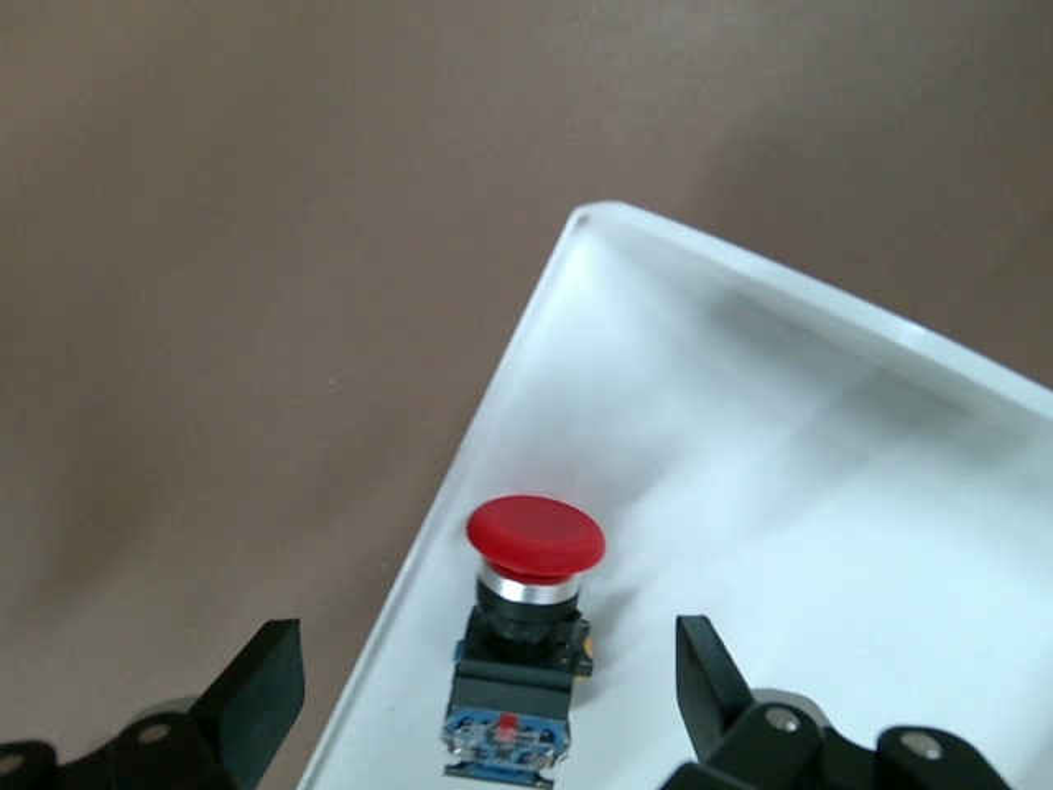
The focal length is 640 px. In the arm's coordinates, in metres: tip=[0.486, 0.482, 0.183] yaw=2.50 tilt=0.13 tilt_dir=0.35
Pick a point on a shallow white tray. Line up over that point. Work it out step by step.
Shallow white tray: pixel (810, 473)
Going straight down, the gripper lands at: (494, 603)
Error right in the image ≈ 0.091 m
Error up in the image ≈ 0.030 m
Image right, in the arm's axes = (cos(yaw), sin(yaw)) = (cos(2.50), sin(2.50)) = (-0.801, 0.598)
Image up, in the arm's axes = (-sin(yaw), cos(yaw)) = (-0.598, -0.801)
Move = error right × image right + error up × image up = 0.091 × (-0.801, 0.598) + 0.030 × (-0.598, -0.801) = (-0.091, 0.030) m
New position = tip + move = (0.486, 0.482) + (-0.091, 0.030) = (0.395, 0.512) m
Length of the move = √((-0.091)² + 0.030²) = 0.096 m
Lined up already (within 0.02 m)? 0.096 ≥ 0.02, so no
